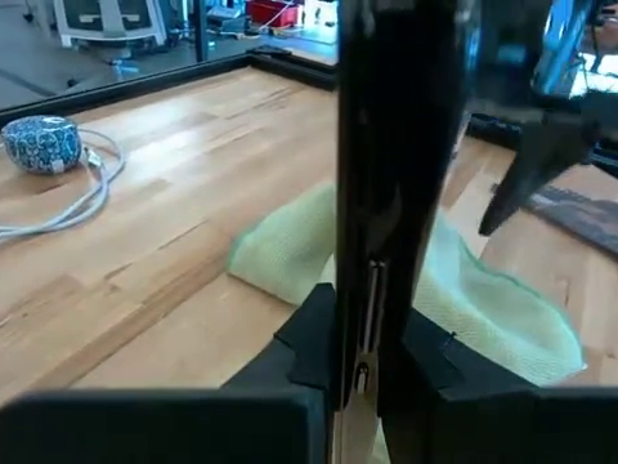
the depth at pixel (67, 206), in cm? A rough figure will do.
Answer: 37 centimeters.
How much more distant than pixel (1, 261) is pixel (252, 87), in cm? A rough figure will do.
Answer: 37 centimeters.
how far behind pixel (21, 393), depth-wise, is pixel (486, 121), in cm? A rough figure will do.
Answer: 37 centimeters.
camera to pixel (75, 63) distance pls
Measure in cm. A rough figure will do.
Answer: 327 centimeters.
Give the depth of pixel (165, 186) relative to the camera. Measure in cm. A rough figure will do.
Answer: 41 centimeters.
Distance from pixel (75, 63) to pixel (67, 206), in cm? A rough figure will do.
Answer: 356 centimeters.
